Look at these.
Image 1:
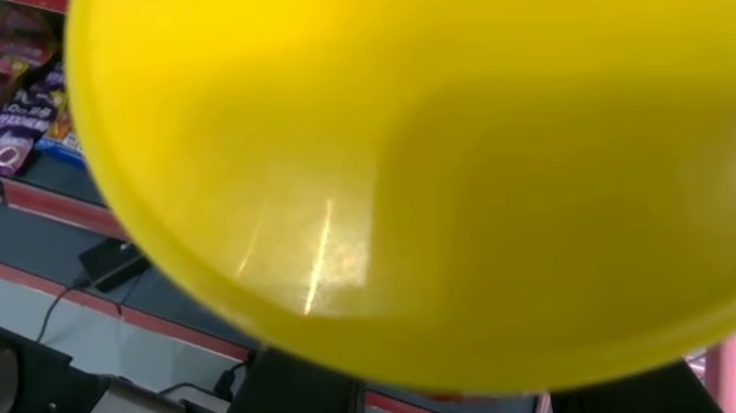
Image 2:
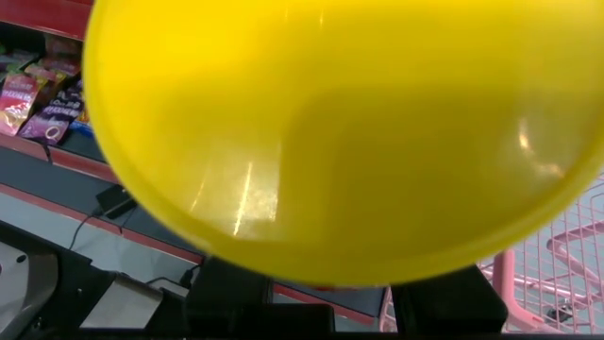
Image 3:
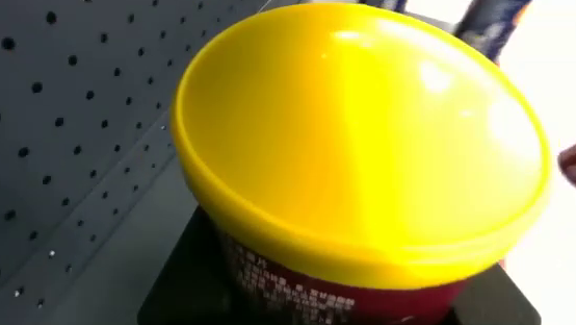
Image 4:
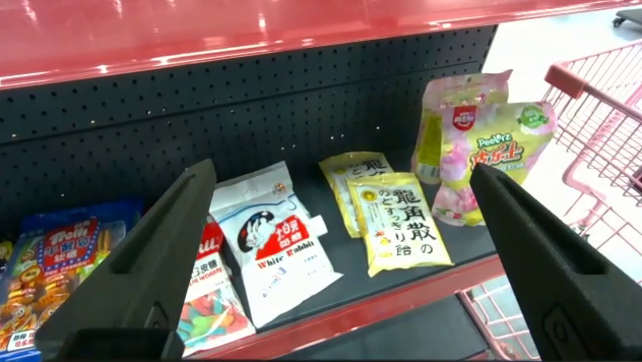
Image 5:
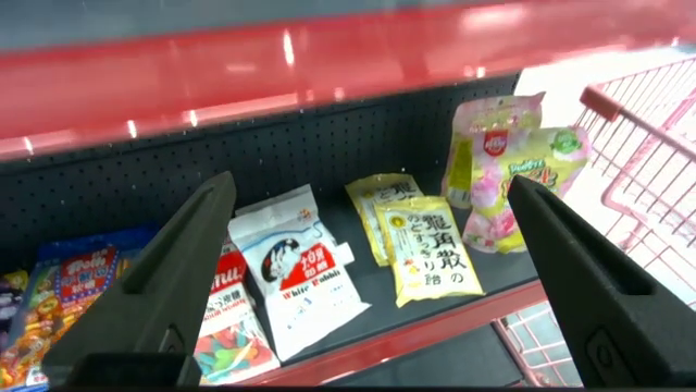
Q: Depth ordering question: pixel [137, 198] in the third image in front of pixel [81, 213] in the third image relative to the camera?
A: No
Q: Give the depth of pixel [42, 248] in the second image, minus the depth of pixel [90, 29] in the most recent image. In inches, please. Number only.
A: 5.5
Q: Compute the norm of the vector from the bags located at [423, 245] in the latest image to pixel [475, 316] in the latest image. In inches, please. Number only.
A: 5.1
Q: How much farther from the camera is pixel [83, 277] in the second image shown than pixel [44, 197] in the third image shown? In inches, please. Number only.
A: 3.2
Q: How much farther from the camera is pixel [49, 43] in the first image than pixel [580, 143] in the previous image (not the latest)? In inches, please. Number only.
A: 15.1
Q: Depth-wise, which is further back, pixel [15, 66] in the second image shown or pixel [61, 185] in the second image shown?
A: pixel [61, 185] in the second image shown
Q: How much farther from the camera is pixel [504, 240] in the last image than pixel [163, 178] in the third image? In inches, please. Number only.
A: 10.0
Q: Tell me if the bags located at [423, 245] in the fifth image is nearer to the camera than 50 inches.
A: Yes
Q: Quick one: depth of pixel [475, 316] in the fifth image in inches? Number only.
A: 21.4
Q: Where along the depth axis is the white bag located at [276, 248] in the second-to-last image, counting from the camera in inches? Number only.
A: 19.3
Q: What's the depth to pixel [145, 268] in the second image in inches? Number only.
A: 41.4
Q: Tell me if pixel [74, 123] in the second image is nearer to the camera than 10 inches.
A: No
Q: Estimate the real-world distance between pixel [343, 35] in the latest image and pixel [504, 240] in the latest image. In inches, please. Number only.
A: 19.2
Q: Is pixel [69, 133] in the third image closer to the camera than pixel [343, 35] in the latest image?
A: No
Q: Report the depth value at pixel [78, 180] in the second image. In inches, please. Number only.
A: 44.4
